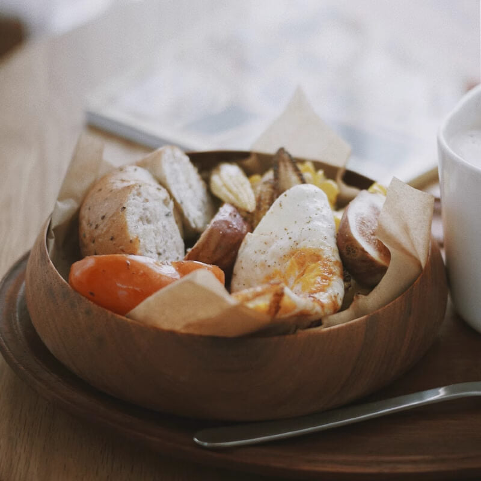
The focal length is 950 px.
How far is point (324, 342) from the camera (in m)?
0.377
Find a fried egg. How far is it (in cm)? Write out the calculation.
Position in the image: (292, 260)
Edges: (280, 318), (306, 184)
Span in pixels = sqrt((306 - 280)**2 + (318 - 184)**2) = 136 px
Real span ~ 6.2 cm
Distance = focal length * real span / span in pixels = 950 * 6.2 / 136 = 43.3 cm
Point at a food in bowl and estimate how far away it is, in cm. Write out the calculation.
Position in the image: (220, 328)
Edges: (34, 325), (437, 331)
Span in pixels = sqrt((437 - 34)**2 + (331 - 325)**2) = 403 px
Real span ~ 16.1 cm
Distance = focal length * real span / span in pixels = 950 * 16.1 / 403 = 38.0 cm
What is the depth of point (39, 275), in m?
0.418
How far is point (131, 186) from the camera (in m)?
0.462
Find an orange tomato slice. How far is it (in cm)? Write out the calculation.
Position in the image: (128, 278)
Edges: (68, 282), (221, 269)
Span in pixels = sqrt((221 - 68)**2 + (282 - 269)**2) = 154 px
Real span ~ 6.4 cm
Distance = focal length * real span / span in pixels = 950 * 6.4 / 154 = 39.5 cm
